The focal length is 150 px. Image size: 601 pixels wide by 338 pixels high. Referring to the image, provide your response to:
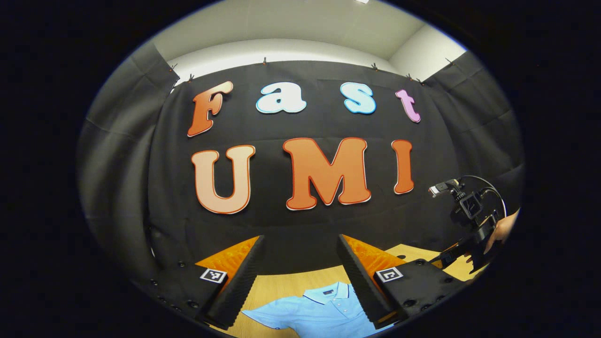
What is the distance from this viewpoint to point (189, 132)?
589 millimetres

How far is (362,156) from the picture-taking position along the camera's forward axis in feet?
2.023

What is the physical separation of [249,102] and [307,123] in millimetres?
311

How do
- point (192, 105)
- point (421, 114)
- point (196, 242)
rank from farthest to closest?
point (421, 114)
point (192, 105)
point (196, 242)

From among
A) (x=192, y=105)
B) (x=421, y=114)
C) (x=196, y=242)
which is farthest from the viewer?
(x=421, y=114)

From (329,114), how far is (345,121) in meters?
0.082

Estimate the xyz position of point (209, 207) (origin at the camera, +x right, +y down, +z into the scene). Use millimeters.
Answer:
(-382, 164, 532)

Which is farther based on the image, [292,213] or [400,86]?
[400,86]

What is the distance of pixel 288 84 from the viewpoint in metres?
0.645

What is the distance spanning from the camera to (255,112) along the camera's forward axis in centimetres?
61.1

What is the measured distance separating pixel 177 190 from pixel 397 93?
54.89 inches

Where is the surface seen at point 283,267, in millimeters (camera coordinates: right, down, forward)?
(-76, 478, 548)

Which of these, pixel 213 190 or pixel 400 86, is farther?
pixel 400 86

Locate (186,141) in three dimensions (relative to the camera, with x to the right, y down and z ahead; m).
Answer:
(-0.562, -0.180, 0.573)

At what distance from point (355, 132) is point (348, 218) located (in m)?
0.430

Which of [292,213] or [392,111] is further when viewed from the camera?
[392,111]

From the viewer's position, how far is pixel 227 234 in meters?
0.527

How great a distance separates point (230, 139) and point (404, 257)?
1.029m

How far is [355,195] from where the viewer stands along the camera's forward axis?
598mm

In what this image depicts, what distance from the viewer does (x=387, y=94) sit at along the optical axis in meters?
0.683

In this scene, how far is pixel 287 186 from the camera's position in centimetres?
57.8

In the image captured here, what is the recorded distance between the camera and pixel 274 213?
0.560 meters

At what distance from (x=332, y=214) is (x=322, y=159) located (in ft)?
0.852
